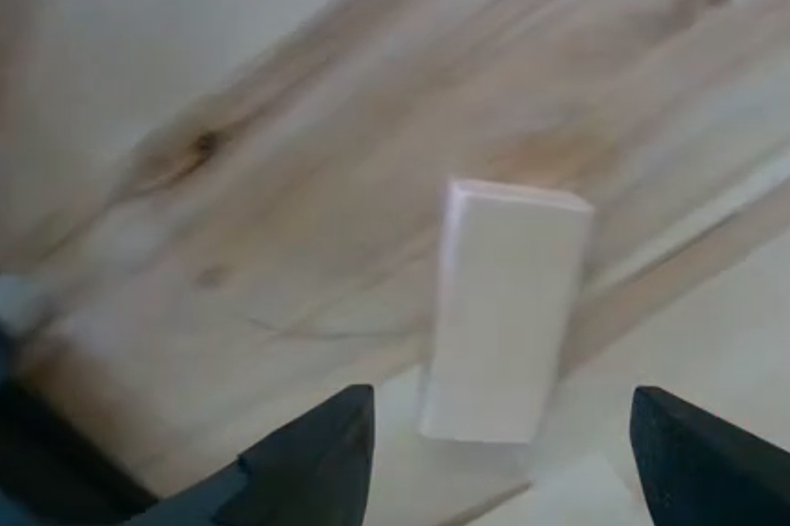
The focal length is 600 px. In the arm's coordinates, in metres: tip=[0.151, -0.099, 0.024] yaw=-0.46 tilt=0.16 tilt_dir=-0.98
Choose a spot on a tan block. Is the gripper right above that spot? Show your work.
Tan block: at (501, 311)
Where the gripper would land: (473, 311)
Offset right in the image ≈ 0.007 m
Offset up in the image ≈ -0.001 m
Image right, in the arm's axes = (cos(yaw), sin(yaw)) = (cos(-0.46), sin(-0.46)) = (0.896, -0.444)
Image up, in the arm's axes = (-sin(yaw), cos(yaw)) = (0.444, 0.896)
Move = offset right * image right + offset up * image up = 0.007 * (0.896, -0.444) + (-0.001) * (0.444, 0.896) = (0.006, -0.004) m
New position = tip + move = (0.151, -0.099) + (0.006, -0.004) = (0.157, -0.103) m
Distance to move = sqrt(0.006^2 + (-0.004)^2) = 0.007 m
Lined up (within 0.02 m)? 0.007 < 0.02, so yes
